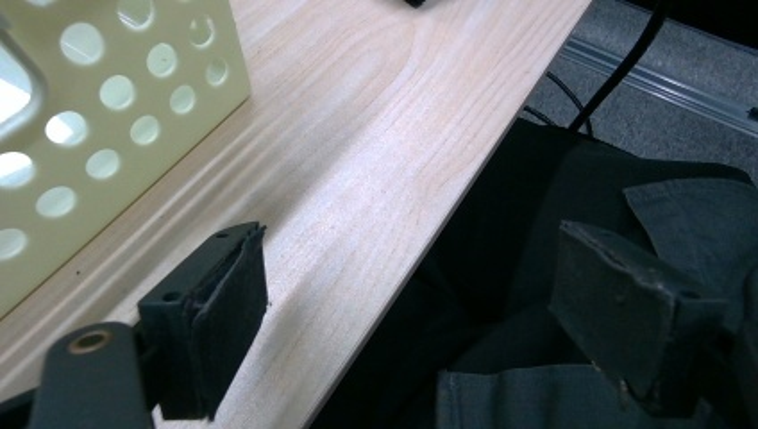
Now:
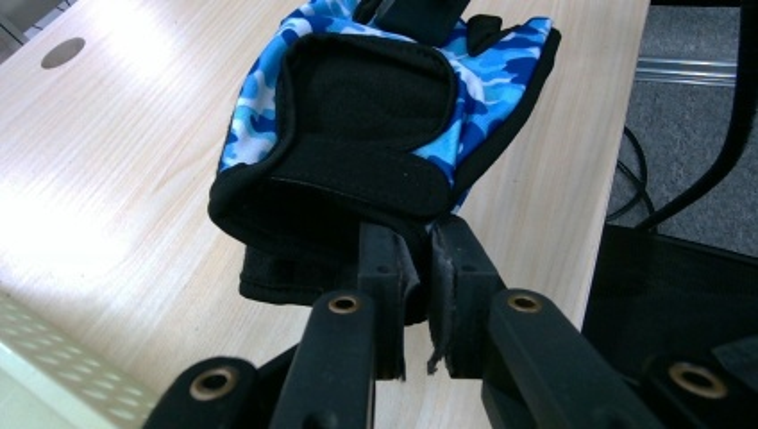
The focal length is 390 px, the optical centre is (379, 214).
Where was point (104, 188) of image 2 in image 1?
out of view
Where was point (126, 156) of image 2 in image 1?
out of view
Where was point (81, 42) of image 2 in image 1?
out of view
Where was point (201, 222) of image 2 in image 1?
out of view
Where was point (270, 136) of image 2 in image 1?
out of view
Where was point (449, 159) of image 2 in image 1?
out of view
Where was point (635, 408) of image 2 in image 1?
on the gripper
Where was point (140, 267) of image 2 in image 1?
out of view
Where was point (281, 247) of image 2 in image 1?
out of view
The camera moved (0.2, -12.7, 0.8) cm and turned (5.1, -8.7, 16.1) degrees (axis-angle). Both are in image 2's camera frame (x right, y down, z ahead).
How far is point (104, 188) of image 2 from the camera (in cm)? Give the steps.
Same point in image 1: out of view, so can't triangulate
Depth ≈ 27.0 cm
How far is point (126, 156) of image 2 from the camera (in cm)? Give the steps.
Same point in image 1: out of view, so can't triangulate
Depth ≈ 28.4 cm
